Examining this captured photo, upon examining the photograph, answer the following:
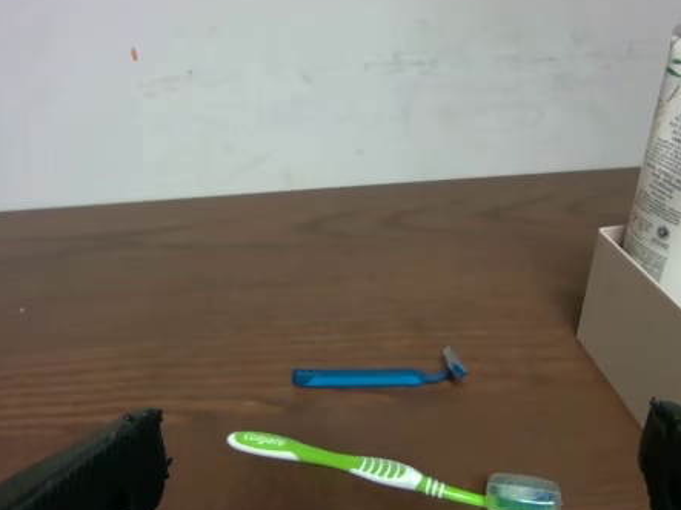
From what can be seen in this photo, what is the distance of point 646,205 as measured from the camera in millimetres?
268

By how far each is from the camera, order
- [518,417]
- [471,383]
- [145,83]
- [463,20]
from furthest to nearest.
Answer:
[145,83] → [463,20] → [471,383] → [518,417]

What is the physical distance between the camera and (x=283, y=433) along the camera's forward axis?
30.9 centimetres

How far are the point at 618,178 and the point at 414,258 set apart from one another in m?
0.311

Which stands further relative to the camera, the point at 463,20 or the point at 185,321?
the point at 463,20

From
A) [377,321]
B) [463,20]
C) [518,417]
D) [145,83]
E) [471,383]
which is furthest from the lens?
[145,83]

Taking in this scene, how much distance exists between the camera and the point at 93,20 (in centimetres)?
52.0

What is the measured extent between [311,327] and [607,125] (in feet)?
1.465

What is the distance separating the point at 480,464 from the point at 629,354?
111 mm

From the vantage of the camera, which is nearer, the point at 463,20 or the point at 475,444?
the point at 475,444

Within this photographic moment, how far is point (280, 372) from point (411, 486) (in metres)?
0.128

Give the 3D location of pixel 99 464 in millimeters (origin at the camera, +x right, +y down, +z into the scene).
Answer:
(-35, 31, 76)

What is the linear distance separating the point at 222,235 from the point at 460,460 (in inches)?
13.73

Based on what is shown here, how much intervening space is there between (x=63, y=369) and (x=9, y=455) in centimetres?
7.3

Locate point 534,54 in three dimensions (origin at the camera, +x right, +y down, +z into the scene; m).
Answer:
(0.215, -0.223, 0.533)

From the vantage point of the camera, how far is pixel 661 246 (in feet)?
0.863

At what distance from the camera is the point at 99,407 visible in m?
0.344

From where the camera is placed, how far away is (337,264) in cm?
46.9

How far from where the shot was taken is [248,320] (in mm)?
410

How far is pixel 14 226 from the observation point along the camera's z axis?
0.598m

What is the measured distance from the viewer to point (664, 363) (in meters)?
0.249

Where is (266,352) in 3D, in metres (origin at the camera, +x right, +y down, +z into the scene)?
(-0.053, 0.072, 0.375)

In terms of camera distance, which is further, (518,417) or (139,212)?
(139,212)
